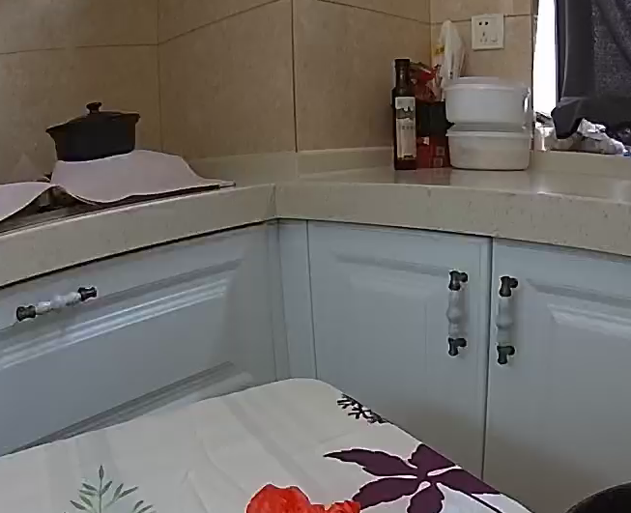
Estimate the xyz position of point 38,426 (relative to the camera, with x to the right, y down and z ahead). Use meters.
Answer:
(-0.386, 0.210, 0.725)

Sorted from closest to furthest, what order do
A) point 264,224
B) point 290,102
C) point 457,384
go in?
point 457,384 → point 264,224 → point 290,102

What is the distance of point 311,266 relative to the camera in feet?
3.214

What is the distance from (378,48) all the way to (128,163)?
1.924 feet

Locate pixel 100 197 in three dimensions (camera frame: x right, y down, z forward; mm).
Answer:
(-311, -95, 819)

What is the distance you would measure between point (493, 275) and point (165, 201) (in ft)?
1.529

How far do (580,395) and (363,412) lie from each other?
1.090 ft

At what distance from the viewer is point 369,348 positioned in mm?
919

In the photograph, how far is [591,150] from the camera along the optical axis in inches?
43.91

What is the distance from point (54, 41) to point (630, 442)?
1358 millimetres

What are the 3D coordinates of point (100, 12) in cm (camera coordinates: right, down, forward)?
(-51.8, -60.1, 127.3)

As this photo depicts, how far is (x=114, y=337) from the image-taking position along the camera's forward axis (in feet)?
2.658

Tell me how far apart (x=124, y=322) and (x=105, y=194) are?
0.188 m

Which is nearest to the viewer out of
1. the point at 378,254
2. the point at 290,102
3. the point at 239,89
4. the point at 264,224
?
the point at 378,254

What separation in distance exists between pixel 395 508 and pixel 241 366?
0.640m

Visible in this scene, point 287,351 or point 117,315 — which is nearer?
point 117,315

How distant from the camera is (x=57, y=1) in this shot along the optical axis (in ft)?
3.919

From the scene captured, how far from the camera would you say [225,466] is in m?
0.443

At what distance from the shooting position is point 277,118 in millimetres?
1135

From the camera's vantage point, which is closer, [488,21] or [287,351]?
[287,351]

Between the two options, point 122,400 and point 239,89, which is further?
point 239,89

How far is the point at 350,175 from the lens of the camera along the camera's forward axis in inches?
41.66

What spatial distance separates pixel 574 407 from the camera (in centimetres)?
68.7
